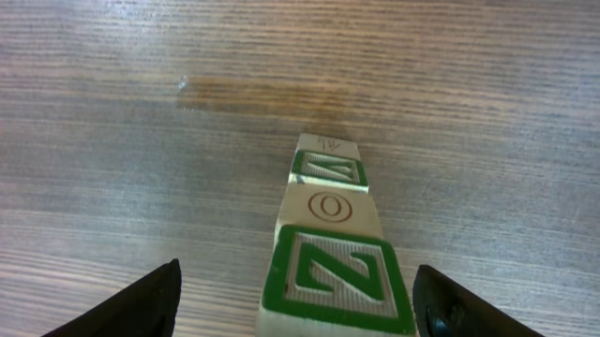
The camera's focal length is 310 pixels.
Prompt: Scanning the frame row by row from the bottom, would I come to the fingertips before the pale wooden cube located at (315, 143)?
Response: Yes.

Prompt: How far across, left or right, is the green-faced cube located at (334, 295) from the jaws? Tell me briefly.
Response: 0.008 m right, approximately.

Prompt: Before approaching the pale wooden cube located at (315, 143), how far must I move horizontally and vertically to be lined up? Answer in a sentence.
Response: Shift it 0.009 m right and 0.019 m up.

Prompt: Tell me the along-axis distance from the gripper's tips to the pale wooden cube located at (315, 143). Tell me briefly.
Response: Around 0.071 m to go.

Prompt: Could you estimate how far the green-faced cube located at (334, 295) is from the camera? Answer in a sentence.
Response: Its depth is about 0.062 m.

